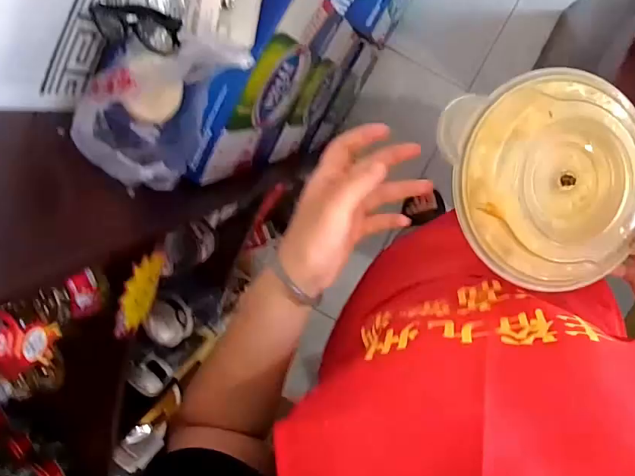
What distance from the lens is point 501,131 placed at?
0.999ft

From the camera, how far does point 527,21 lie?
110.4cm

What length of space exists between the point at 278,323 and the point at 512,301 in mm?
194

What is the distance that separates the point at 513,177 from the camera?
30.5cm

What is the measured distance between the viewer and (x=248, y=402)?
14.80 inches

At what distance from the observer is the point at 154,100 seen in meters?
0.484

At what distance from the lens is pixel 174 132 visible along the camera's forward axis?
1.790ft

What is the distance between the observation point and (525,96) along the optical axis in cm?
30.4

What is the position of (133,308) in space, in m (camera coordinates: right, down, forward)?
(-0.206, 0.084, 0.482)

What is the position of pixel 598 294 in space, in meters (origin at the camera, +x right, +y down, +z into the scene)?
(0.320, 0.080, 0.474)

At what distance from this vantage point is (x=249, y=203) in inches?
30.91

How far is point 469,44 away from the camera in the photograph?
45.39 inches

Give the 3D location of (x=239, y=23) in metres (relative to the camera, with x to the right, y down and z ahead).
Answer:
(-0.102, -0.234, 0.491)
